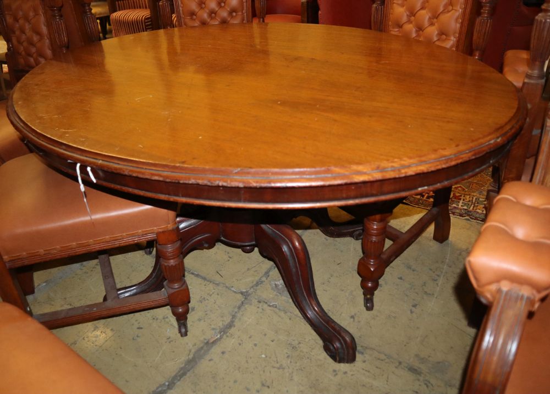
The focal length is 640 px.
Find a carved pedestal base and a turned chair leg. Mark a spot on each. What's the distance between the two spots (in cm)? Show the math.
Carved pedestal base: at (269, 249), depth ≈ 201.3 cm
Turned chair leg: at (174, 276), depth ≈ 180.6 cm
Difference across the image ≈ 27.1 cm
Depth difference = 201.3 − 180.6 = 20.7 cm
Distance = √(difference across the image² + depth difference²) = √(27.1² + 20.7²) = 34.1 cm
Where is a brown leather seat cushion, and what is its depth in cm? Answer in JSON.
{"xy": [516, 66], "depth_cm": 242.9}
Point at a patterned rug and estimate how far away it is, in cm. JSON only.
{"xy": [461, 198], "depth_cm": 257.9}
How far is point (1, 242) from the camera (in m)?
1.60
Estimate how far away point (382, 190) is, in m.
1.35
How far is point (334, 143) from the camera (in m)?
1.38
